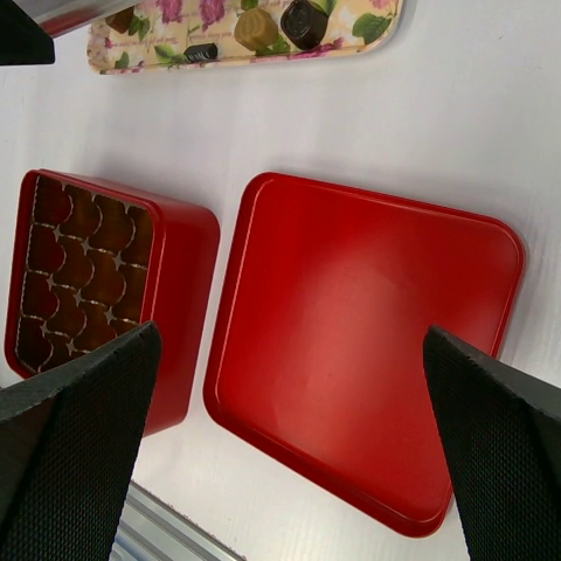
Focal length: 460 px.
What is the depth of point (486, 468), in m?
0.098
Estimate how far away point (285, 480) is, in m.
0.319
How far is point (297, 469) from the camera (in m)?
0.304
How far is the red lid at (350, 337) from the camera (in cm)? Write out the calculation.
Actual span ~ 18.8 cm
Edges: (308, 477), (393, 198)
Span in the image = sqrt((393 - 308)**2 + (477 - 198)**2) = 292 px
Distance = focal length * actual span / span in the image = 460 * 18.8 / 292 = 29.6 cm
